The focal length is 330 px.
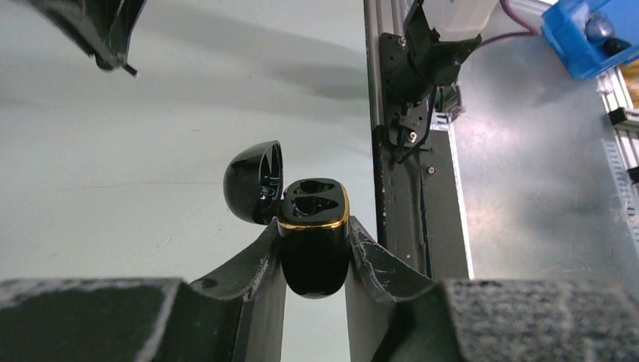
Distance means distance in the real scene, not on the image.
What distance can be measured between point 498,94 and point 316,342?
0.501 metres

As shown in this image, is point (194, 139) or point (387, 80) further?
point (387, 80)

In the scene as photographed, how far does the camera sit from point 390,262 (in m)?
0.085

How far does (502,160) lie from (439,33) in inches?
10.26

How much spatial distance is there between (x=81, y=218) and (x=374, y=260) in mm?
354

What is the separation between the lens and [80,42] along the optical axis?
228 millimetres

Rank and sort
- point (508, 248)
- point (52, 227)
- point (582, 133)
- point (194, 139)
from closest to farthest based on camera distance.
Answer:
point (52, 227), point (194, 139), point (508, 248), point (582, 133)

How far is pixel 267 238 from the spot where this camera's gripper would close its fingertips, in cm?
4.6

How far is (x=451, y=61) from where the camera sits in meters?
0.375

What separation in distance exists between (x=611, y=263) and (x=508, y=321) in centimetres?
66.2

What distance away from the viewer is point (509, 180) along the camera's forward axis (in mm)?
504

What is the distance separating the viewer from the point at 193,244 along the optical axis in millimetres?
351

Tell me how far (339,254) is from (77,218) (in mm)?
343

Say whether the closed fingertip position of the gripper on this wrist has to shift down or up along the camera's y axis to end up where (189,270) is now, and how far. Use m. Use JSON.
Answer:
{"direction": "down", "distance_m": 0.075}

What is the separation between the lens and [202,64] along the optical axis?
0.421m

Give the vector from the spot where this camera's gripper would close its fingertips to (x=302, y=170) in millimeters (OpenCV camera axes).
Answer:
(-23, -32, 265)

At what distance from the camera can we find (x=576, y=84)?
63.4 centimetres

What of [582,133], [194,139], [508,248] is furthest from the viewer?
[582,133]

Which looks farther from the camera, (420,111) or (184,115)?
(420,111)

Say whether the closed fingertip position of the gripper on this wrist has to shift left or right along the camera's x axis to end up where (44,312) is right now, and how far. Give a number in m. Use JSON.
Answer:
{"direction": "left", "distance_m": 0.026}

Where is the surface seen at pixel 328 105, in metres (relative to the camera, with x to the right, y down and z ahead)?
(0.010, -0.106, 0.456)

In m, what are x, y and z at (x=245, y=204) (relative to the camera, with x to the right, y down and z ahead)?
(-0.023, 0.007, 0.095)

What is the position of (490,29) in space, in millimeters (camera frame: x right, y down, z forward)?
(322, -289, 612)

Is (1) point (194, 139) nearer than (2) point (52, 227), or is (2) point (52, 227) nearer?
(2) point (52, 227)

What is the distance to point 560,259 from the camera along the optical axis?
1.582 feet

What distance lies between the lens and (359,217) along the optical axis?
1.363ft

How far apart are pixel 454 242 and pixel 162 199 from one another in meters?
0.369
